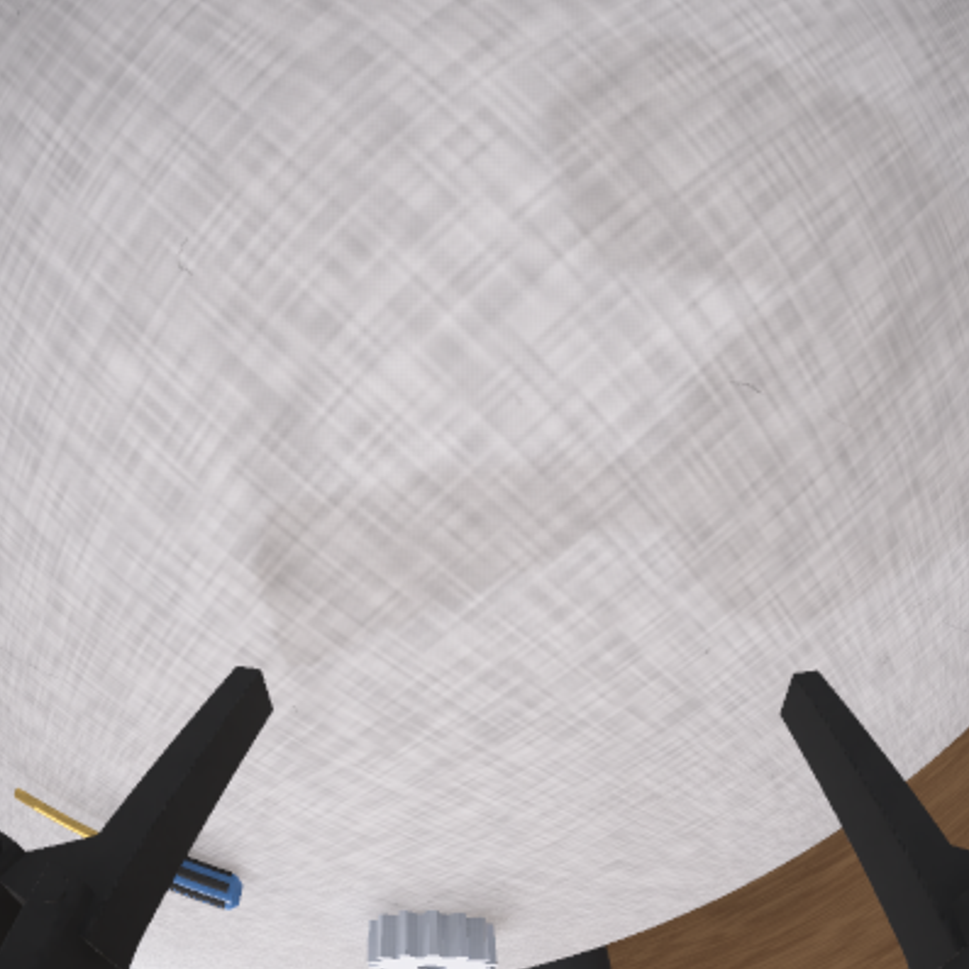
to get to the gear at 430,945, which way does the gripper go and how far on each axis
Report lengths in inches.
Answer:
Left by 1.3 in, down by 5.7 in, forward by 0.6 in.
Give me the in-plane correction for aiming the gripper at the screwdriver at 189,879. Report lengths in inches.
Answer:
Left by 4.6 in, down by 4.2 in.
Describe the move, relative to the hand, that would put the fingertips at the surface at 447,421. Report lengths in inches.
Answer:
Left by 0.5 in, up by 1.7 in, forward by 0.3 in.
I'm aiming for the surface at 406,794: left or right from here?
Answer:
Left.
